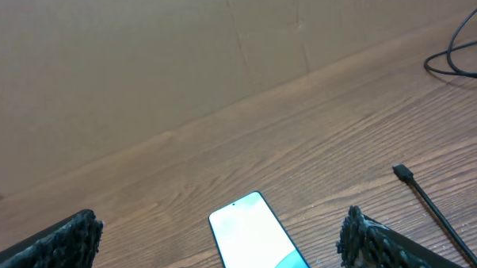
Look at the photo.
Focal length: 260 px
(1) What is the remaining forward travel for the fingers to reach the phone at (259, 251) in m? Answer in JSON.
Solution: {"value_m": 0.111}
(2) Am I supposed to move up or down in my camera frame to point at the phone at (259, 251)? Answer in JSON.
Solution: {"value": "down"}
(3) left/right distance from the fingertips to the phone at (259, 251)
[m] Answer in JSON. Positive means right.
Solution: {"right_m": 0.036}
